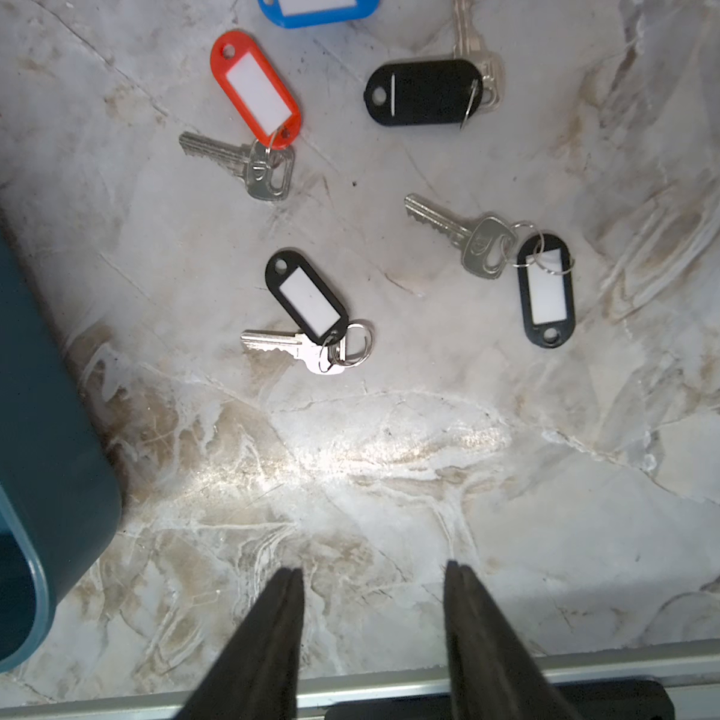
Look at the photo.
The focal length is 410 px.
In the camera view, does sliding the red-tagged key at pixel x=253, y=86 toward the black-tagged key at pixel x=413, y=92 mean moving it left or right?
a. right
b. left
a
If this shot were displayed unmirrored, unlike a selfie preview, is the red-tagged key at pixel x=253, y=86 on the left or right of the black-tagged key at pixel x=413, y=92?
a. left
b. right
a
